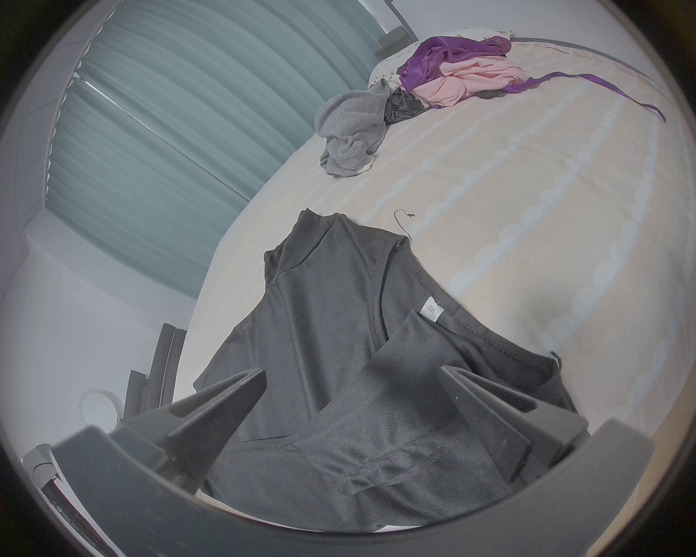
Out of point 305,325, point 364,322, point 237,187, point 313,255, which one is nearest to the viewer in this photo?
point 364,322

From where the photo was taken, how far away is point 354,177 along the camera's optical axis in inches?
12.58

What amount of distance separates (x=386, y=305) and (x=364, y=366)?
0.188 ft

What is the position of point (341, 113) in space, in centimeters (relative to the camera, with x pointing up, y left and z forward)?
(32.8, 1.2, 29.9)

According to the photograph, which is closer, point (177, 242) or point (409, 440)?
point (409, 440)

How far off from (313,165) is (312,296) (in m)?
0.487

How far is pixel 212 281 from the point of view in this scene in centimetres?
76.3

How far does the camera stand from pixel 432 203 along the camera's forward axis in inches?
7.36

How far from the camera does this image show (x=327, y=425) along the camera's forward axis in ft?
0.453

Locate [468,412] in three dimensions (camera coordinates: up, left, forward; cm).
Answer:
(-6.0, -5.5, 6.4)

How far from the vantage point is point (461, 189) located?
17.0 cm

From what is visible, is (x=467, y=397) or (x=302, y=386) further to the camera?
(x=302, y=386)

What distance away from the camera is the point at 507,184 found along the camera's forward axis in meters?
0.137

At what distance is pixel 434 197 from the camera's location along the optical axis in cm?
18.9

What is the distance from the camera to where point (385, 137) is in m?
0.332

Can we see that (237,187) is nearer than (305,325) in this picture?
No

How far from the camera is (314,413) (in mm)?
154

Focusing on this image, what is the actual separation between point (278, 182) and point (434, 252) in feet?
2.783

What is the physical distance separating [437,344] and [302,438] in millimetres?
156

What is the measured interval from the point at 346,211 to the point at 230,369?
0.351 metres

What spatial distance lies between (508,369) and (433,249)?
0.116 m

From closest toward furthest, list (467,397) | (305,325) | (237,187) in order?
(467,397) → (305,325) → (237,187)

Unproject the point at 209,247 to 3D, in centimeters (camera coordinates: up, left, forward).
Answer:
(31.9, 140.0, 163.0)
